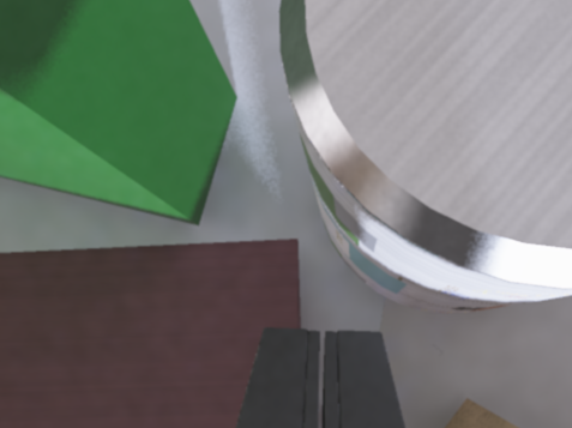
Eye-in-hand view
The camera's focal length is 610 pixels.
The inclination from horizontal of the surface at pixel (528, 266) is 45 degrees.
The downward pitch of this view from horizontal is 78 degrees.
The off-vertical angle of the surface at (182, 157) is 0 degrees.
